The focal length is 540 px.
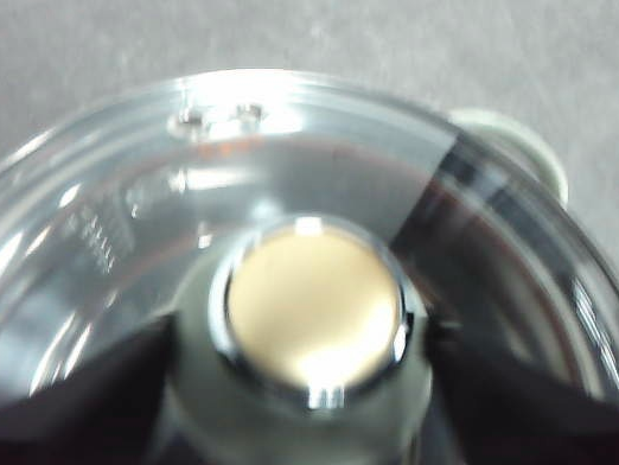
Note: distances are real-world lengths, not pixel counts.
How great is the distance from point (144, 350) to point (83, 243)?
11.7 centimetres

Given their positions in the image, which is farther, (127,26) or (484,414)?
(127,26)

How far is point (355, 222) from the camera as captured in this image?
0.777 feet

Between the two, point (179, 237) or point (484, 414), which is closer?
point (484, 414)

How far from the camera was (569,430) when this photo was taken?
79 millimetres

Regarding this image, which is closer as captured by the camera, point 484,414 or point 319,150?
point 484,414

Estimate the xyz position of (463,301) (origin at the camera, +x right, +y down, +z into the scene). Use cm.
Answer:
(6.7, 3.0, 23.6)

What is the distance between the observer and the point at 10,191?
0.638 feet

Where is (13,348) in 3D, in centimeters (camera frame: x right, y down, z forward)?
(-10.4, 4.1, 19.0)

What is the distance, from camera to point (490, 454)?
100 mm

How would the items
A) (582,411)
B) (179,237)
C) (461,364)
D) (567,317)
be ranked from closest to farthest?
(582,411)
(461,364)
(567,317)
(179,237)

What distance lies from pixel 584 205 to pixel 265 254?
0.329 meters

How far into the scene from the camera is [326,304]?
128 mm

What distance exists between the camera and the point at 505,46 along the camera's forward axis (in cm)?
46.4

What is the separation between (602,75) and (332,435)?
0.446 metres

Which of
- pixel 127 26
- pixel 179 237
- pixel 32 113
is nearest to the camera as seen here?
pixel 179 237

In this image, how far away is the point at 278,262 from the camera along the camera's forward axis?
0.431ft

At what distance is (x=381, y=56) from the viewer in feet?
1.457

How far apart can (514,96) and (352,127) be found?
0.262 m

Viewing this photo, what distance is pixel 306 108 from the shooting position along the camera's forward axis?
0.737 ft

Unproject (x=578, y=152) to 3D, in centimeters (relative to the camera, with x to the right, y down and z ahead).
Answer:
(20.4, -6.1, 41.2)

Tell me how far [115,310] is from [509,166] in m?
0.170

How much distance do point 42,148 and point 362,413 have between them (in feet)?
0.510
